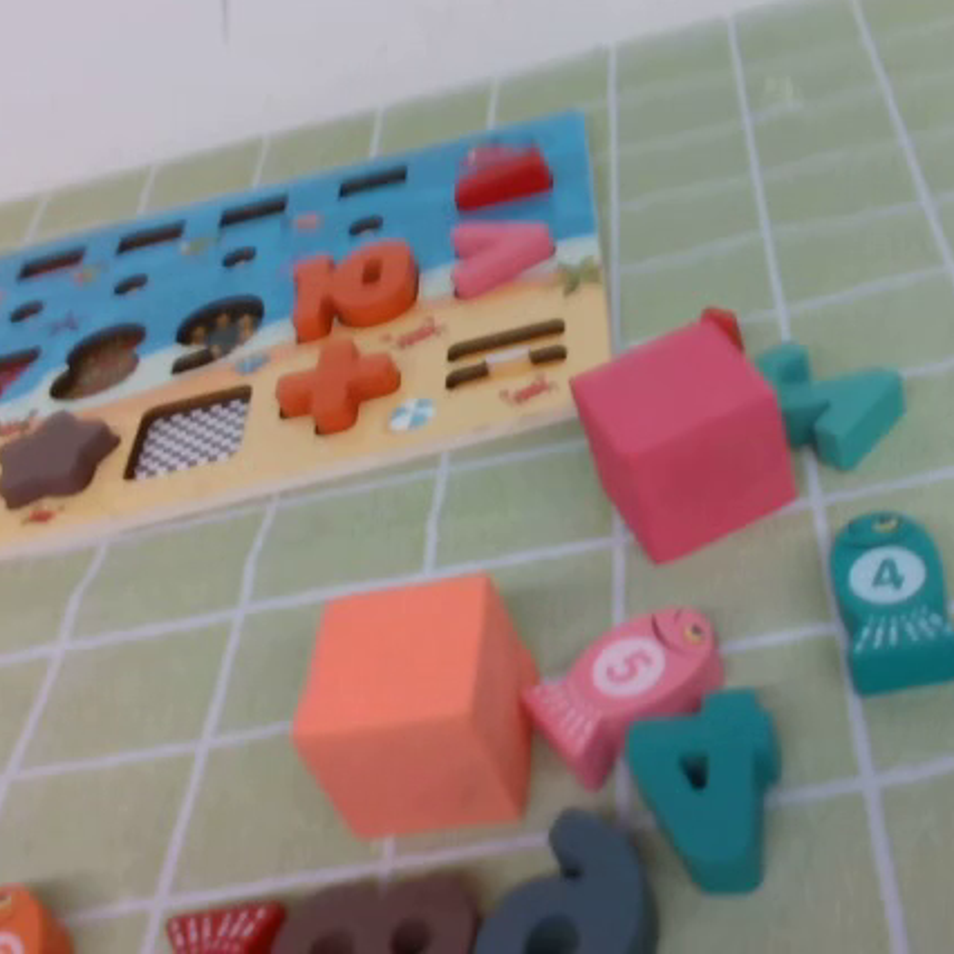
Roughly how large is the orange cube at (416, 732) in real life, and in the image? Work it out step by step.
Physical span ≈ 4.8 cm
Endpoints: (400, 588), (428, 828)
Apparent span = √((428 - 400)² + (828 - 588)²) = 242 px
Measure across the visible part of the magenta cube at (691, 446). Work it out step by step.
Physical span ≈ 4.8 cm
Endpoints: (641, 344), (733, 529)
Apparent span = √((733 - 641)² + (529 - 344)²) = 207 px
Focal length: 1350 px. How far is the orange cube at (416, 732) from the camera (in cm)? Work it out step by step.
Depth = focal length · physical span / apparent span = 1350 · 4.8 / 242 = 26.8 cm
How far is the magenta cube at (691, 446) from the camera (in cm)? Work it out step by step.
Depth = focal length · physical span / apparent span = 1350 · 4.8 / 207 = 31.3 cm
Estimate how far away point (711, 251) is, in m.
0.415
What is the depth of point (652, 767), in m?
0.257
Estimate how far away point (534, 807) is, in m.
0.271
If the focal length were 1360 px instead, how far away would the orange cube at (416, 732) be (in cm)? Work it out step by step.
Depth = focal length · physical span / apparent span = 1360 · 4.8 / 242 = 27.0 cm
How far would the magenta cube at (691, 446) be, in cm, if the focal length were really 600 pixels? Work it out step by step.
Depth = focal length · physical span / apparent span = 600 · 4.8 / 207 = 13.9 cm
